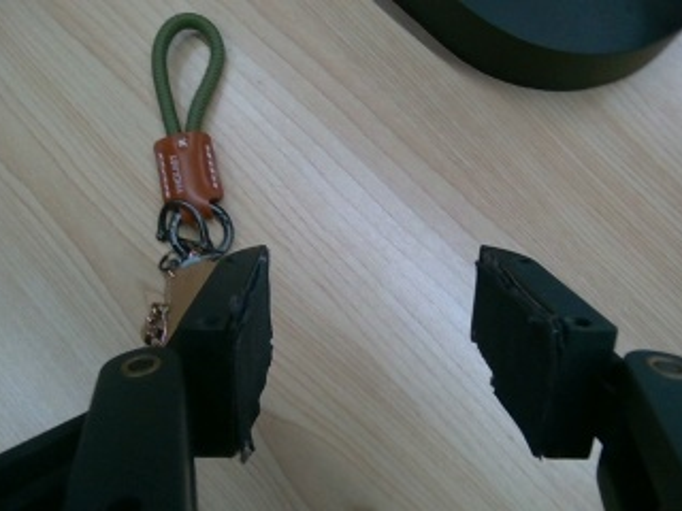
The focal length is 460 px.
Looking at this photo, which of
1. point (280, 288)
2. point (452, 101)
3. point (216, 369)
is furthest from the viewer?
point (452, 101)

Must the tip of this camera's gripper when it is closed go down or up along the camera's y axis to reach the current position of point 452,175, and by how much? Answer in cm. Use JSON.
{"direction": "up", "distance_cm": 4.6}

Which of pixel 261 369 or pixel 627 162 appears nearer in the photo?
pixel 261 369

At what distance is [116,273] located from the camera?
0.663 feet

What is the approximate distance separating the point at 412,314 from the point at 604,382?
0.426 ft

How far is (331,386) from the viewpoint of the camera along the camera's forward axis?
0.195 metres

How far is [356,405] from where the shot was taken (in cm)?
19.3

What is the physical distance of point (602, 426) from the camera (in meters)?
0.073

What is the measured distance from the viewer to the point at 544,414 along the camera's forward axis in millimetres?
76

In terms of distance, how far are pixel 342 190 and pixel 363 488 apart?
127 millimetres

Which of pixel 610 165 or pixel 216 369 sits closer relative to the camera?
pixel 216 369

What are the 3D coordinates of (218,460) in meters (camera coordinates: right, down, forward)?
(-0.050, 0.084, 0.187)

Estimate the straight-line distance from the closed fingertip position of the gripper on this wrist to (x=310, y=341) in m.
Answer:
0.093

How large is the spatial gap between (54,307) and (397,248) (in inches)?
6.02

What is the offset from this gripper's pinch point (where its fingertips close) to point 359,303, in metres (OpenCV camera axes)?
(0.001, 0.012, 0.090)

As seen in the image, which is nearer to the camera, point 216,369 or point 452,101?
point 216,369

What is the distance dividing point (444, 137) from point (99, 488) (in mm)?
204

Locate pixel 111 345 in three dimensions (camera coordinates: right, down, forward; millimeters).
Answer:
(-98, 39, 196)

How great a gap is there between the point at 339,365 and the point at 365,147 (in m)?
0.100

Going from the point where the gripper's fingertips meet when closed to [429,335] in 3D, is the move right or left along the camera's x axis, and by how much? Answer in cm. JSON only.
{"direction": "right", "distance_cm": 3.1}

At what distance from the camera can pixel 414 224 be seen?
0.210 metres

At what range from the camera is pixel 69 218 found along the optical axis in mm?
207

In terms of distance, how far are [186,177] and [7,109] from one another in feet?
0.334

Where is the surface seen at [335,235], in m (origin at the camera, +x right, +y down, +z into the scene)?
(-0.002, -0.009, 0.208)

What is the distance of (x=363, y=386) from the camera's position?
195 millimetres

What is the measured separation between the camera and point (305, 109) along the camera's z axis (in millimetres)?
221

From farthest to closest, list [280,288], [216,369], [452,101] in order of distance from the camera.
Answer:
[452,101], [280,288], [216,369]
